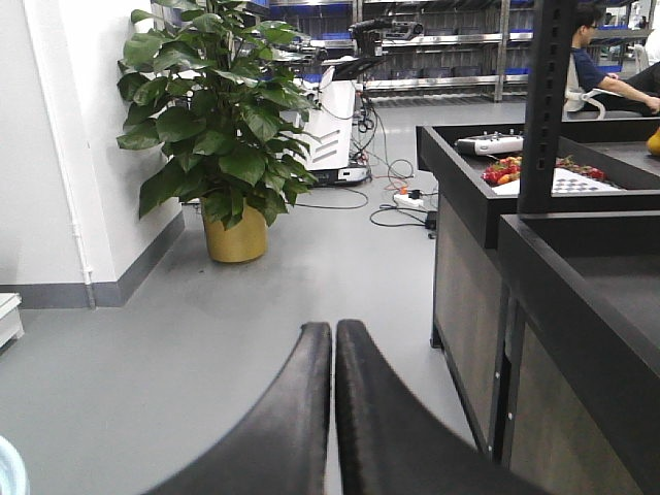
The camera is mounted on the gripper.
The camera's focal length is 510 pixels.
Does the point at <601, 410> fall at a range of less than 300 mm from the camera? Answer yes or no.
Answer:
No
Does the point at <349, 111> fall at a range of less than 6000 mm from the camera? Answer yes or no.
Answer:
Yes
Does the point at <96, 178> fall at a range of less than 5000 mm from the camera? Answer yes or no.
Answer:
Yes
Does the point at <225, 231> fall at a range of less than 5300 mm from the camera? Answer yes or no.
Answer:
Yes
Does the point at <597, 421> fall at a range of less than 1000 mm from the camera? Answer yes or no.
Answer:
Yes
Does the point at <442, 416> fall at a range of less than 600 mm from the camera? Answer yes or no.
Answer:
No
